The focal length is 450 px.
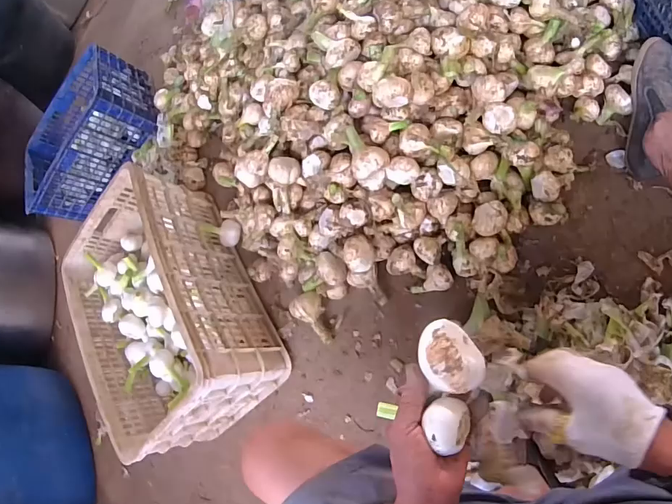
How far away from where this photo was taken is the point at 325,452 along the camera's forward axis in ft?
1.642

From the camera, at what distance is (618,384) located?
298mm

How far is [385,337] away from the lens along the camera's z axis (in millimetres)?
810

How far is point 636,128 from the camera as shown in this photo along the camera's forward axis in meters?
0.592

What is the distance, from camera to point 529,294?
0.692 metres

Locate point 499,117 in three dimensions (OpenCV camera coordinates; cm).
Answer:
(24.6, -21.7, 65.1)

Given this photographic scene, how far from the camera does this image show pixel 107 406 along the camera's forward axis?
2.673 feet

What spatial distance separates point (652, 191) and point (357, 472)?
647mm

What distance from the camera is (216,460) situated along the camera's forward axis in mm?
973

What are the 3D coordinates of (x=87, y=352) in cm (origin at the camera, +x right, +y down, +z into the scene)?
(-56.6, 19.4, 86.8)

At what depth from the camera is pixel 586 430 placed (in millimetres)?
296

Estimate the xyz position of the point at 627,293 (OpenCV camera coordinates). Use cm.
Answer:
(47.1, 6.1, 61.6)

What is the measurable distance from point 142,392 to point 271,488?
1.898 ft

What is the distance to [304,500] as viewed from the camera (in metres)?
0.470

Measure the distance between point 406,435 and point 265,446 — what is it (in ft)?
0.687
